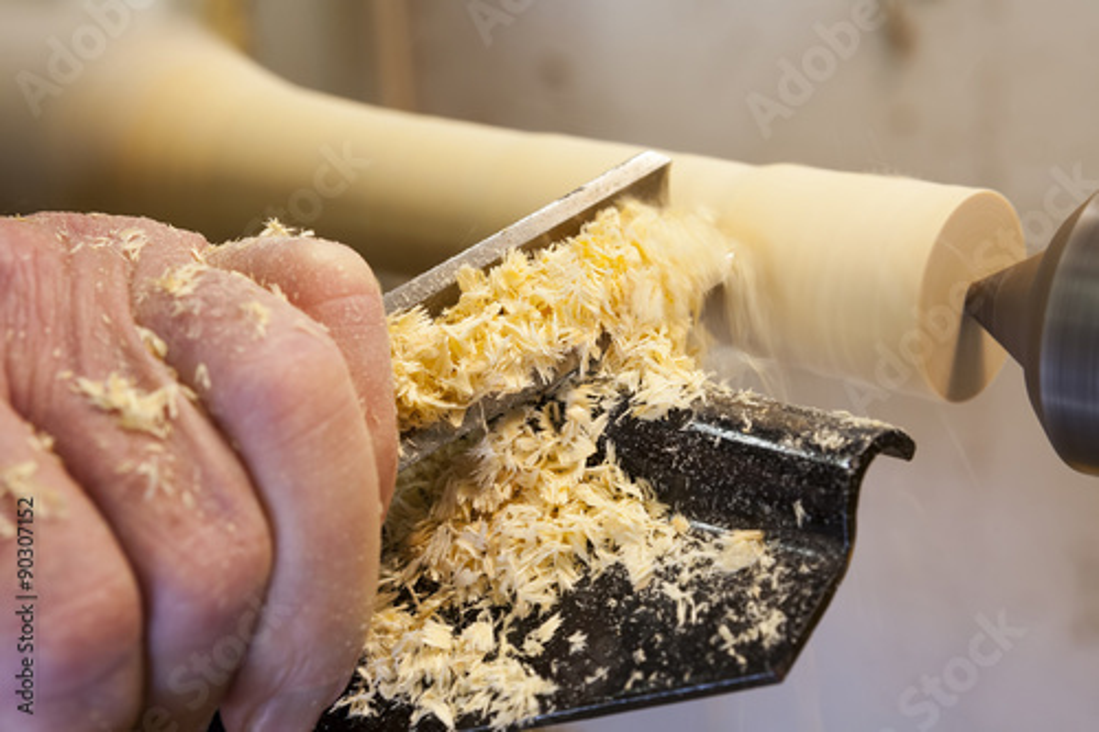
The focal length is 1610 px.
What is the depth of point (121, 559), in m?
0.236
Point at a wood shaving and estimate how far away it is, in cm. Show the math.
Location: (132, 403)
Opposite edges: (73, 385), (176, 414)
Size in pixels = √((176 - 73)² + (414 - 385)²) = 107 px
Actual size ≈ 1.6 cm
Depth = focal length × actual size / size in pixels = 1610 × 1.6 / 107 = 24.1 cm
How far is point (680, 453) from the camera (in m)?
0.292
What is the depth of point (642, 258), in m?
0.329
